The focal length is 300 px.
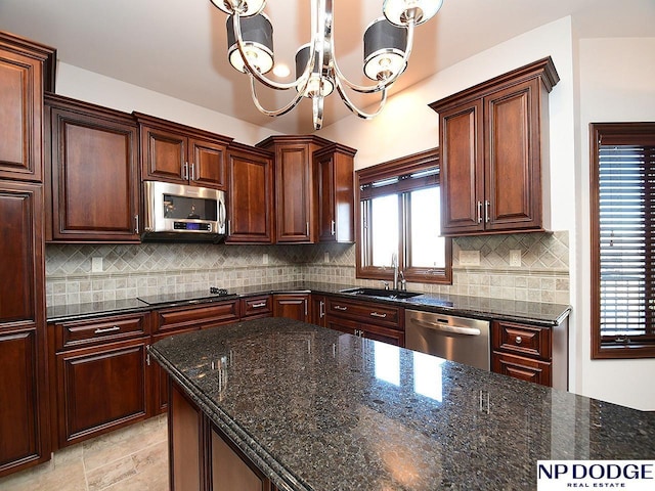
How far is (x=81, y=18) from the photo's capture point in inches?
82.1

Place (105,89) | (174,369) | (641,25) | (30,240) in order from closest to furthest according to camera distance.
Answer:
(174,369) < (30,240) < (641,25) < (105,89)

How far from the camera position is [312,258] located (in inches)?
164

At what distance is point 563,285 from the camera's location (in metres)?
2.13

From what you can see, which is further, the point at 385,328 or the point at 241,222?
the point at 241,222

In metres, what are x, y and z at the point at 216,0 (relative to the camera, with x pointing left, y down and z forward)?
(0.40, -0.89, 1.10)

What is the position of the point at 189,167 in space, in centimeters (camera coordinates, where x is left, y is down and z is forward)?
(130, -74, 287)

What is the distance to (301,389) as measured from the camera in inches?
34.8

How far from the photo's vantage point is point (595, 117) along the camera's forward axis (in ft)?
7.58

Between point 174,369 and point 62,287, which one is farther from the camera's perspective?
point 62,287

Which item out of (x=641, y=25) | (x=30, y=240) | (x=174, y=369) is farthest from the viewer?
(x=641, y=25)

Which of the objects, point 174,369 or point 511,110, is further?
point 511,110

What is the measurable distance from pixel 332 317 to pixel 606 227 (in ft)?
7.85

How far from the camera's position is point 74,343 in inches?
81.8

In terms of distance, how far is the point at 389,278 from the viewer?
10.7 feet

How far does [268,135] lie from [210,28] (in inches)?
72.2

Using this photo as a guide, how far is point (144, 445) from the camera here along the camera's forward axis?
2.16 metres

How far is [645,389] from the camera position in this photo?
227 cm

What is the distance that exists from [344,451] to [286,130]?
4.11 meters

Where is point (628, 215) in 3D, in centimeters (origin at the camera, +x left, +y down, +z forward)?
(-231, -23, 232)

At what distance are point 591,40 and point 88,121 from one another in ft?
12.8

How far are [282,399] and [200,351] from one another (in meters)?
0.57

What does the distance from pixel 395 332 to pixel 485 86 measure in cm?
198
